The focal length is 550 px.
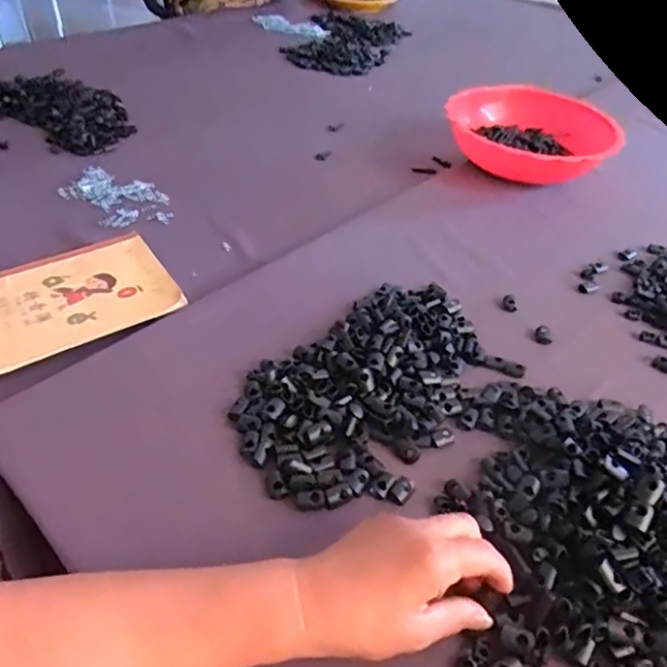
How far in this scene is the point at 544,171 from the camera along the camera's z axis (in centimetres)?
76.3

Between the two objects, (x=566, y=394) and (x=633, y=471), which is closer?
(x=633, y=471)

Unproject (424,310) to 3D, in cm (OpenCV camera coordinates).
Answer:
(9.3, -2.3, 56.5)

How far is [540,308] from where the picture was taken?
60.8cm

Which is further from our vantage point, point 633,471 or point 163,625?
point 633,471

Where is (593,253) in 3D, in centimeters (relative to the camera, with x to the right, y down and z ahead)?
(33.0, -10.1, 69.6)

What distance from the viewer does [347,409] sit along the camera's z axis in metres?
0.46

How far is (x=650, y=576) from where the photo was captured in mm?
353

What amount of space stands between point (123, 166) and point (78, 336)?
41.9 cm

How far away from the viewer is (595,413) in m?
0.49

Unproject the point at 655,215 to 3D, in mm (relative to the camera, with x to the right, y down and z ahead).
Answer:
(463, -169, 789)

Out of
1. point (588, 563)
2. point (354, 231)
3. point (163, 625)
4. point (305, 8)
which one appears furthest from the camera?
point (305, 8)

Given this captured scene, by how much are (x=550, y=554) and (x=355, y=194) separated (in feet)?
2.08

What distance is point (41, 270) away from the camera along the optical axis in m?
0.60

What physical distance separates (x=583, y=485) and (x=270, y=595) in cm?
24.2

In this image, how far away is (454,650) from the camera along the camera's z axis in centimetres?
34.3

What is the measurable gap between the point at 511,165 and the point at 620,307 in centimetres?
26.1

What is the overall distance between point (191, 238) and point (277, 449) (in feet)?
1.20

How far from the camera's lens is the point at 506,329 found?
57.5 centimetres

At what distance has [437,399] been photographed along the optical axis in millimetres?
487

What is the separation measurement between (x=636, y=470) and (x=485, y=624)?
15.8cm

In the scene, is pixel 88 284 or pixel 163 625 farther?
pixel 88 284

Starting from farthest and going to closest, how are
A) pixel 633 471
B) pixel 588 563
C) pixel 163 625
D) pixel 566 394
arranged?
pixel 566 394 > pixel 633 471 > pixel 588 563 > pixel 163 625
